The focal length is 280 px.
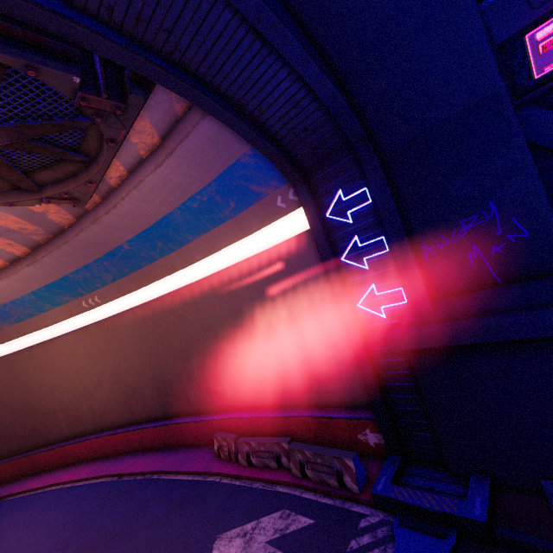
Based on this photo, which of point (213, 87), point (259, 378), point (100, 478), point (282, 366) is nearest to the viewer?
point (213, 87)

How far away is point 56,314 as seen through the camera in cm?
1655

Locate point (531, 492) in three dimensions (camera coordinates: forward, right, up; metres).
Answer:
(6.02, 5.56, -4.71)

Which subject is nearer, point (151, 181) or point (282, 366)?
point (151, 181)

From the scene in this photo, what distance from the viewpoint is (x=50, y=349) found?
1739 cm

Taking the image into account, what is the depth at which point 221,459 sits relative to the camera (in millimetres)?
11656

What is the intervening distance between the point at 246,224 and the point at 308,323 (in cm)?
440

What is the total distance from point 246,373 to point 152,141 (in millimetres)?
9598

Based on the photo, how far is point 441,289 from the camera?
6.82 metres

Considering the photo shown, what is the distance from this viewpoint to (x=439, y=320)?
6602 mm

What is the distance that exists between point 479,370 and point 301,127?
23.9 feet

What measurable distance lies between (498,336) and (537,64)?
235 inches

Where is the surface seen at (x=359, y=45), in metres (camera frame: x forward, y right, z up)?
(5.84, 1.76, 4.88)

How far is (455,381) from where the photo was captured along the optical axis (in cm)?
659

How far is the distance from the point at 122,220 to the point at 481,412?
13.1m

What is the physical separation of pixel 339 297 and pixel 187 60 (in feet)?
22.5

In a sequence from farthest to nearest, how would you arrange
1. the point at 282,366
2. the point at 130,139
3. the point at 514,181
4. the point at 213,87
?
1. the point at 282,366
2. the point at 130,139
3. the point at 213,87
4. the point at 514,181

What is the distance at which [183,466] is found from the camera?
12.1 metres

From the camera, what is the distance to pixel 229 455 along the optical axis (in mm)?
11312

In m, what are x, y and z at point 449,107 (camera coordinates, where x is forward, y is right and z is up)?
(6.01, 3.76, 3.67)

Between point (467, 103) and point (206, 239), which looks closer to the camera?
point (467, 103)

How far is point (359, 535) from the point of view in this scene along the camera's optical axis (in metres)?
6.58

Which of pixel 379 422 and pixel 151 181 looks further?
pixel 151 181
